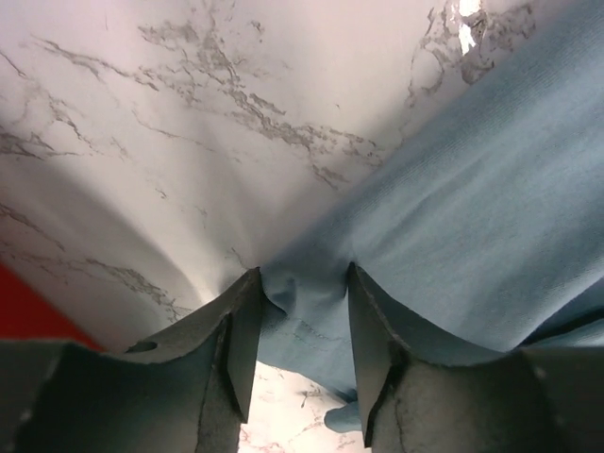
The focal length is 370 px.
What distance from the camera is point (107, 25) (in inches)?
3.94

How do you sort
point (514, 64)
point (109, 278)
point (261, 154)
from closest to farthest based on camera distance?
1. point (514, 64)
2. point (261, 154)
3. point (109, 278)

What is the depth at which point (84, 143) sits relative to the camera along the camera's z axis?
0.396ft

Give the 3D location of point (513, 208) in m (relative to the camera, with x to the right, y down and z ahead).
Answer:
(0.073, -0.007, 0.129)

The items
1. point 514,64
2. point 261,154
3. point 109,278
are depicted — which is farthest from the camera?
point 109,278

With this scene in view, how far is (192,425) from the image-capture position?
64 mm

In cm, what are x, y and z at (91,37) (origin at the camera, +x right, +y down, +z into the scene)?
(-6.0, -5.3, 10.2)

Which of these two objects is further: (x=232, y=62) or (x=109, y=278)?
(x=109, y=278)

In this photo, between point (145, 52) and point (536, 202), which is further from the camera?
point (536, 202)

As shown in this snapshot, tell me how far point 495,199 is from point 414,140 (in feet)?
0.122

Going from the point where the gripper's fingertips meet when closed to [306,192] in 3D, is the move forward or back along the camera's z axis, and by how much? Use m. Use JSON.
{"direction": "back", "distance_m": 0.018}

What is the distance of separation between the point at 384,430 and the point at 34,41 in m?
0.135

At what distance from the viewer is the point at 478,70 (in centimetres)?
10.6

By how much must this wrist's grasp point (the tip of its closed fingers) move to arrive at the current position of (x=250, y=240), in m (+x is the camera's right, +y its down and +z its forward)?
(-0.020, -0.014, -0.005)

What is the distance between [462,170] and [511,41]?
3.7cm

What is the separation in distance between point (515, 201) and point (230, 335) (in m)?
0.105

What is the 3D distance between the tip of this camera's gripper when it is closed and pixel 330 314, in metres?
0.023

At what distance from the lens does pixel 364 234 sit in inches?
5.16

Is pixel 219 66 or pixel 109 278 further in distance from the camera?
pixel 109 278

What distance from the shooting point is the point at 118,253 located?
149 mm

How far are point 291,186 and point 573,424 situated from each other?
0.108 m

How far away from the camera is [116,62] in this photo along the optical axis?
0.106 m

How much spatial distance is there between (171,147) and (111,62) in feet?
0.095

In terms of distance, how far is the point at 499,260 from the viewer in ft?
0.474

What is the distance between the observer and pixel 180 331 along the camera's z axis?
83 mm

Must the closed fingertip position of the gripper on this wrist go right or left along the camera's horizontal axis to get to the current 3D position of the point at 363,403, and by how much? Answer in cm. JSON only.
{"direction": "right", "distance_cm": 1.7}

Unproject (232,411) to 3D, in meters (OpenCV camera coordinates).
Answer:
(-0.018, 0.044, 0.089)
